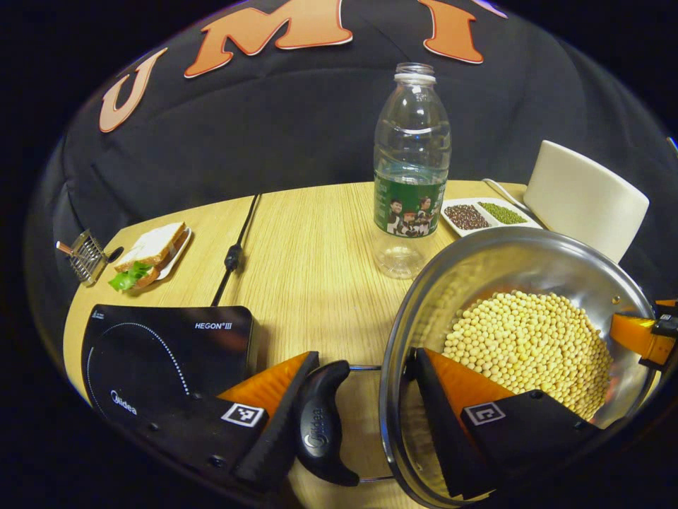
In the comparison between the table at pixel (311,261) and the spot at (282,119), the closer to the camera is the table at pixel (311,261).
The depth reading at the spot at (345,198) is 367 mm.
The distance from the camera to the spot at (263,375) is 107 mm.
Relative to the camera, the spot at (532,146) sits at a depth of 319 mm.
